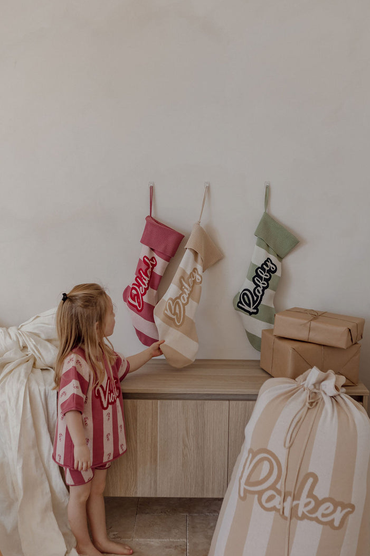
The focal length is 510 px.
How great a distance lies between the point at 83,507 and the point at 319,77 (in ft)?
6.00

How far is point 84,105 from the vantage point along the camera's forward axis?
2.08 meters

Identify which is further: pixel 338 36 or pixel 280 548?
pixel 338 36

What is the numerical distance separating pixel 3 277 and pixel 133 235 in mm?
582

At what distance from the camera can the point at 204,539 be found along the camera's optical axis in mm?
1816

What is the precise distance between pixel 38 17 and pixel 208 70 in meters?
0.71

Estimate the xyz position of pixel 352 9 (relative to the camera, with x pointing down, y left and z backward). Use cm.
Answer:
(-104, -65, -202)

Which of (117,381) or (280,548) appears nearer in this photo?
(280,548)

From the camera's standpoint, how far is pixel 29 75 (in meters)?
2.07

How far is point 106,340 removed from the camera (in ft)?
6.69

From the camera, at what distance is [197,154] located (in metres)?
2.09

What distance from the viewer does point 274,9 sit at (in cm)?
203

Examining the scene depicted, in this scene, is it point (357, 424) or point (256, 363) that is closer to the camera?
point (357, 424)

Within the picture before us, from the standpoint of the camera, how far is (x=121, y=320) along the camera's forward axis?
217cm

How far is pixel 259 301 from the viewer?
209 centimetres

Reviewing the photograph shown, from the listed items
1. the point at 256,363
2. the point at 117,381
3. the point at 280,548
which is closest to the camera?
the point at 280,548

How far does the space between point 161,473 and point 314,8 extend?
1859 mm

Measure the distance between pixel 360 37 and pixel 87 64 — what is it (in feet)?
3.55

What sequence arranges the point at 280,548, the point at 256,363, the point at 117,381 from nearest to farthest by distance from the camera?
the point at 280,548 < the point at 117,381 < the point at 256,363

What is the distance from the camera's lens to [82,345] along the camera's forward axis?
169cm

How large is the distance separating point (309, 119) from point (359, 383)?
1050mm

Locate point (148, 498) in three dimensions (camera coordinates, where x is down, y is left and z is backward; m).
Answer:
(0.91, 0.15, -2.10)

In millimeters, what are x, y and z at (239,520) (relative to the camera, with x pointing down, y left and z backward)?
(728, -165, -1526)
